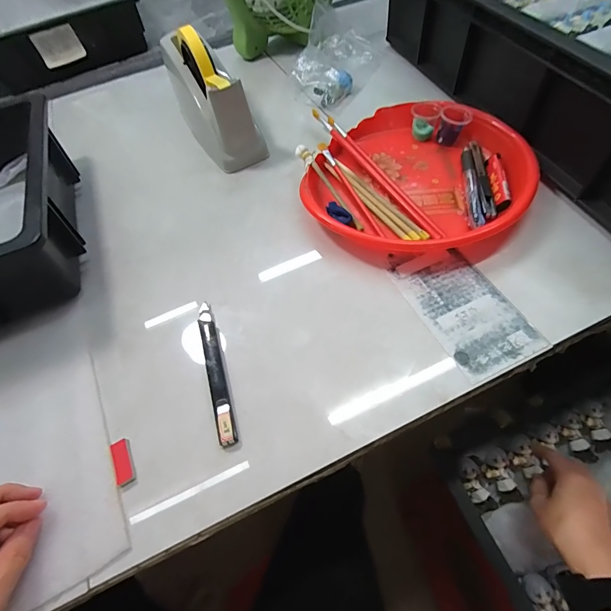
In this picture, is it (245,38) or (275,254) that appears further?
(245,38)

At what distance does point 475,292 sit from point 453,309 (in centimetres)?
3.0

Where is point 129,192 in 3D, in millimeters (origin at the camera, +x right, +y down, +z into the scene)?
(-241, -155, 487)

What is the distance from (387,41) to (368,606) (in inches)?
33.07

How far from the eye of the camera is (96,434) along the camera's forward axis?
0.303 m

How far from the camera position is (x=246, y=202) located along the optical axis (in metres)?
0.448

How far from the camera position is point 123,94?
2.174 ft

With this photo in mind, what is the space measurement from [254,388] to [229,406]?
0.027 meters

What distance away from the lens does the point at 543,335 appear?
0.310 meters

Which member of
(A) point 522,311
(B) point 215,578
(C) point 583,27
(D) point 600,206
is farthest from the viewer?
(B) point 215,578

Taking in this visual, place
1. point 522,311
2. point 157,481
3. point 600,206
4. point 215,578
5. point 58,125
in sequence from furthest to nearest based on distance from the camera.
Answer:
point 215,578 > point 58,125 > point 600,206 > point 522,311 > point 157,481

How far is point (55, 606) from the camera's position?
0.243 metres

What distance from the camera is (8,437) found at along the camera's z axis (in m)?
0.309

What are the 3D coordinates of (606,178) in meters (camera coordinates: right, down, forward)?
(0.295, -0.124, 0.349)

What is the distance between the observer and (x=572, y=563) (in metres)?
0.308

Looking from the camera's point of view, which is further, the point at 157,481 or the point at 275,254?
the point at 275,254

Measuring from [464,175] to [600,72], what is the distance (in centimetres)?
13.6

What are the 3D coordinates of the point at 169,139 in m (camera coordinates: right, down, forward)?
(-0.214, -0.261, 0.558)

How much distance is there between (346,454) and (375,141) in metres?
0.386

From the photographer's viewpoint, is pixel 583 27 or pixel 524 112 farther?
pixel 583 27

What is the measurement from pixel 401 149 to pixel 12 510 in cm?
52.0

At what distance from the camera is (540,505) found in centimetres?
35.5

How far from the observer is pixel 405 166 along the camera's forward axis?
0.441 meters
